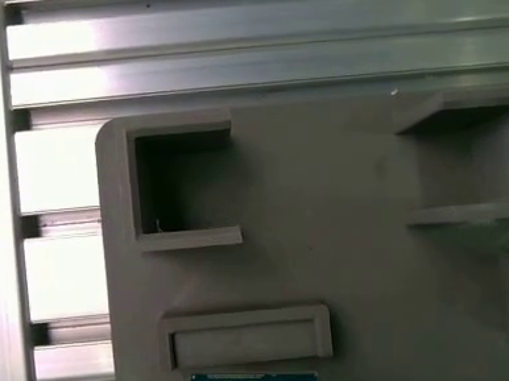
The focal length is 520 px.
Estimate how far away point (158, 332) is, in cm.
17.5
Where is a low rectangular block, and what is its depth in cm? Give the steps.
Position in the image: (199, 340)
Opposite edges: (162, 344), (330, 330)
Apparent span = √((330 − 162)² + (344 − 330)²) = 169 px
Actual span ≈ 5.7 cm
Depth = focal length × actual span ÷ apparent span = 520 × 5.7 ÷ 169 = 17.5 cm
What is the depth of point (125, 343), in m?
0.185
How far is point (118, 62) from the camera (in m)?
0.195
